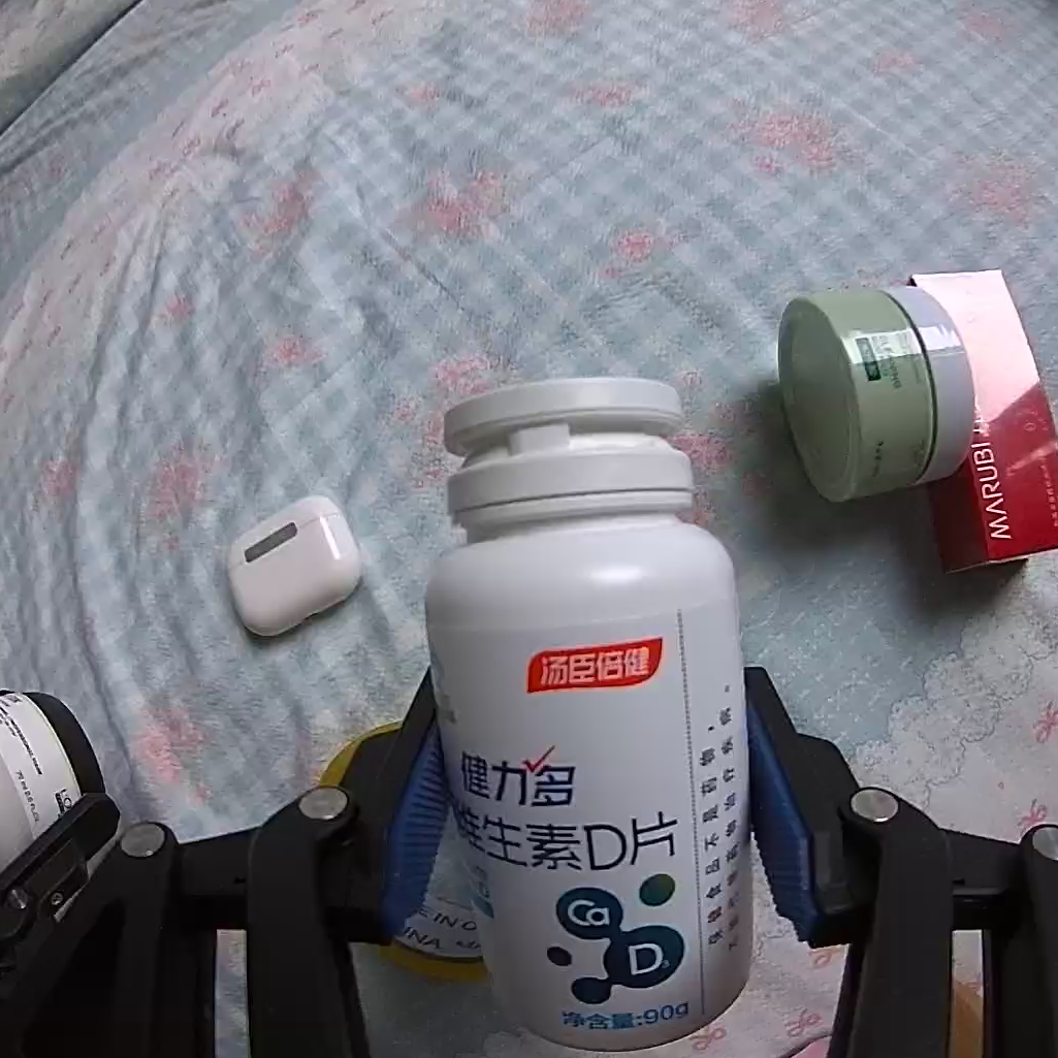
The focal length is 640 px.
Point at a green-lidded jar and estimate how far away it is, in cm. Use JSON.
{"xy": [876, 373], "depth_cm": 16.3}
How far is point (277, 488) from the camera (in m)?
0.245
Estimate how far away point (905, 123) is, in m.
0.239
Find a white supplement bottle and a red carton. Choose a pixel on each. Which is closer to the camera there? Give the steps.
White supplement bottle: at (583, 638), depth ≈ 7.9 cm
Red carton: at (1007, 503), depth ≈ 17.3 cm
Depths: 7.9 < 17.3
Closer: white supplement bottle
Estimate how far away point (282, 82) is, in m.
0.300
